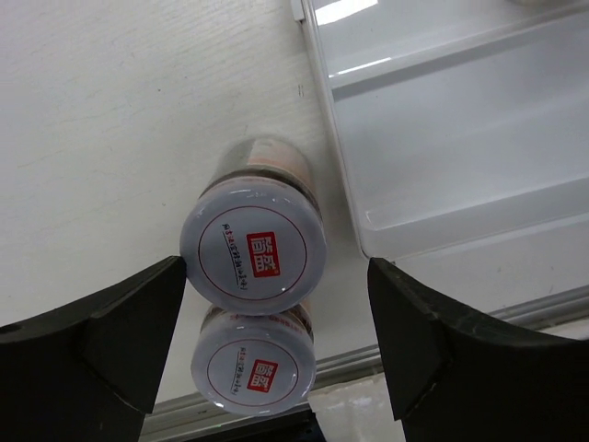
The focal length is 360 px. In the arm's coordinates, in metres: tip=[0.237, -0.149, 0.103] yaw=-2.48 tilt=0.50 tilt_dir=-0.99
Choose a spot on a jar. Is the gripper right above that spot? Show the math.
Jar: at (254, 248)
Spot straight below the gripper: (274, 265)
Error right in the image ≈ -0.008 m
Error up in the image ≈ 0.008 m
Image right, in the arm's axes = (cos(yaw), sin(yaw)) = (cos(-2.48), sin(-2.48)) = (-0.789, -0.614)
Image up, in the arm's axes = (-sin(yaw), cos(yaw)) = (0.614, -0.789)
Move = error right · image right + error up · image up = -0.008 · (-0.789, -0.614) + 0.008 · (0.614, -0.789) = (0.011, -0.001) m
Goal = tip + move = (0.237, -0.149) + (0.011, -0.001) = (0.248, -0.150) m
Length of the move = √(0.011² + (-0.001)²) = 0.011 m
Lined up (within 0.02 m)? 0.011 < 0.02, so yes
